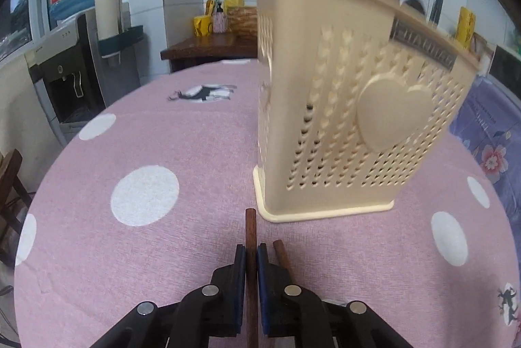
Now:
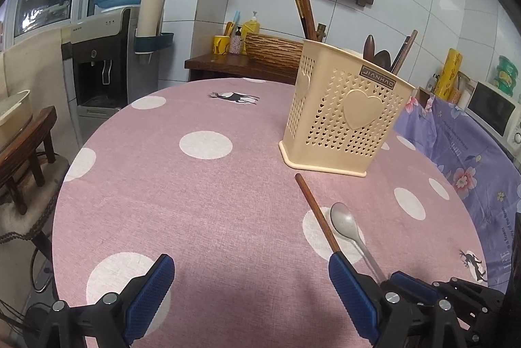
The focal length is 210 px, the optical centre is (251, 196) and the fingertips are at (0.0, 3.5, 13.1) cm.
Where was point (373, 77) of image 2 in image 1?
[419, 45]
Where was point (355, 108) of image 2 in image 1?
[382, 115]
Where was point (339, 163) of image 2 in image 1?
[352, 201]
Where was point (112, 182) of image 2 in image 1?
[47, 270]
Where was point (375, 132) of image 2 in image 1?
[415, 147]
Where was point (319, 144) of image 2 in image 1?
[312, 183]
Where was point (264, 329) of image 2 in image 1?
out of view
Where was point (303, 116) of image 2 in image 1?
[272, 142]
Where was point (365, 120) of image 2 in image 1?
[400, 133]
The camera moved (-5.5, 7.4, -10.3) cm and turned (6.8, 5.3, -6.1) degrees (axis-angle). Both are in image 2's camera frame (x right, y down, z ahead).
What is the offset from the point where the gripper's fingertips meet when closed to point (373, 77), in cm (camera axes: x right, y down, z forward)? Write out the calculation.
In image 1: (419, 45)
Lens distortion: too large to triangulate
Depth by eye ≈ 16.9 cm
Right of the camera ≈ 13.0 cm
Down from the camera ≈ -12.6 cm
Offset = (right, down, depth) - fingertips = (13.0, -12.6, 16.9) - (0.0, 3.5, 13.1) = (13.0, -16.1, 3.8) cm
Would closing now pinch that exact spot? no
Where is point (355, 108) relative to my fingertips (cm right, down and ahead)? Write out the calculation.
In image 1: (382, 115)
Lens distortion: too large to triangulate
Depth by eye ≈ 19.8 cm
Right of the camera ≈ 11.6 cm
Down from the camera ≈ -9.8 cm
Offset = (right, down, depth) - fingertips = (11.6, -9.8, 19.8) - (0.0, 3.5, 13.1) = (11.6, -13.3, 6.7) cm
Would closing now pinch that exact spot? no
